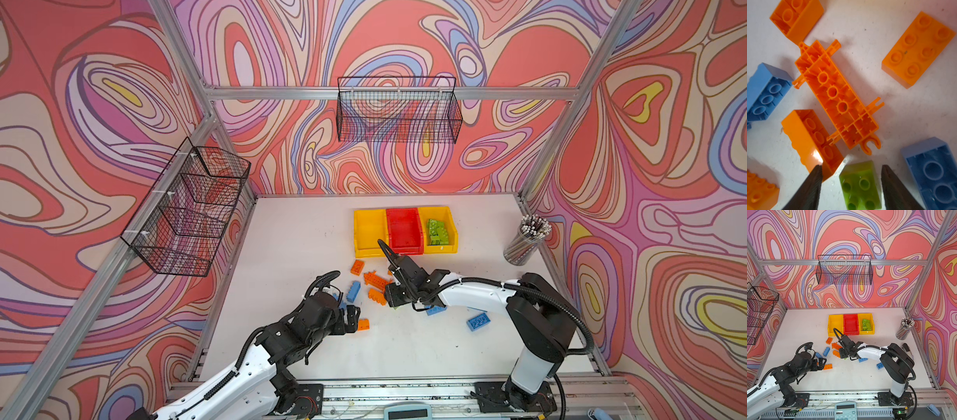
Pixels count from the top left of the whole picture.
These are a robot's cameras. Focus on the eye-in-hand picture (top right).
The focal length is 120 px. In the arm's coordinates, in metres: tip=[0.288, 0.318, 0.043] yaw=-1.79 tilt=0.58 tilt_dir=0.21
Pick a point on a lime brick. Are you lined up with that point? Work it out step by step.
Lime brick: pixel (860, 183)
Spot straight below the gripper: (856, 157)
Gap right in the picture ≈ 0.008 m
Gap up in the picture ≈ -0.013 m
Picture right, in the arm's axes = (cos(yaw), sin(yaw)) = (cos(-1.79), sin(-1.79)) = (-0.217, -0.976)
Picture up, in the arm's axes = (-sin(yaw), cos(yaw)) = (0.976, -0.217)
Move = gap right × picture right + gap up × picture up = 0.008 × (-0.217, -0.976) + (-0.013) × (0.976, -0.217) = (-0.014, -0.005) m
Target = tip + move = (0.288, 0.318) + (-0.014, -0.005) = (0.274, 0.313) m
Length of the move = √((-0.014)² + (-0.005)²) = 0.015 m
Lined up (within 0.02 m)? 0.015 < 0.02, so yes
